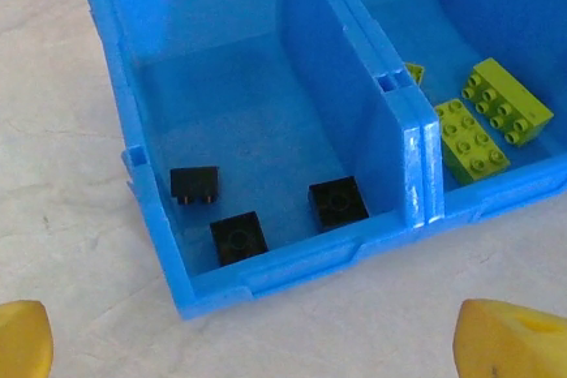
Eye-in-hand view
From fingertips to the tiny black squarish plastic brick near x=237, y=235, what's the distance (cm)? -> 24.2 centimeters
